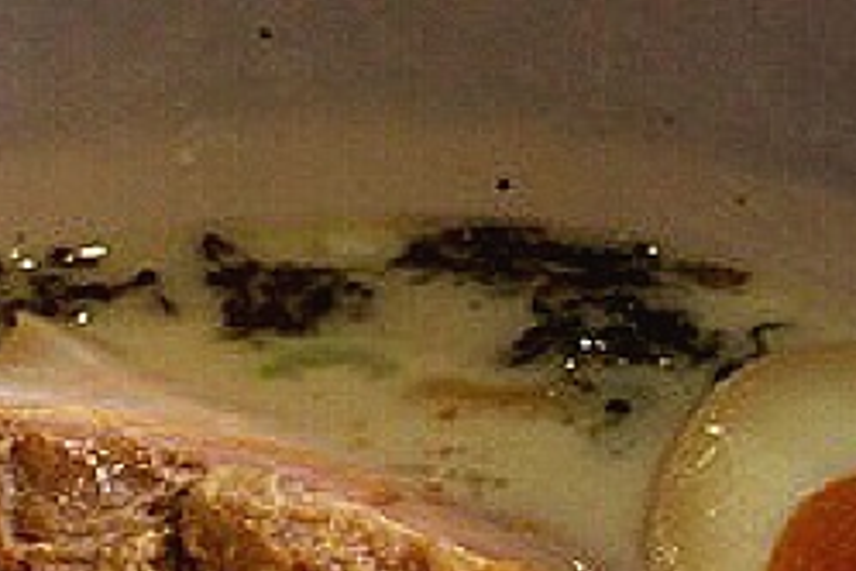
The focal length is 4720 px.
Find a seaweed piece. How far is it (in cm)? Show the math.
Position in the image: (589, 300)
Endpoints: (403, 249), (758, 349)
Apparent size = √((758 − 403)² + (349 − 249)²) = 369 px
Actual size ≈ 3.4 cm
Distance = focal length × actual size / apparent size = 4720 × 3.4 / 369 = 43.5 cm
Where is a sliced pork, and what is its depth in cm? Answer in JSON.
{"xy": [177, 510], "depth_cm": 38.8}
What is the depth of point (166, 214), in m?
0.443
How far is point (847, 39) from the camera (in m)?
0.416
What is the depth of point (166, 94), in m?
0.438
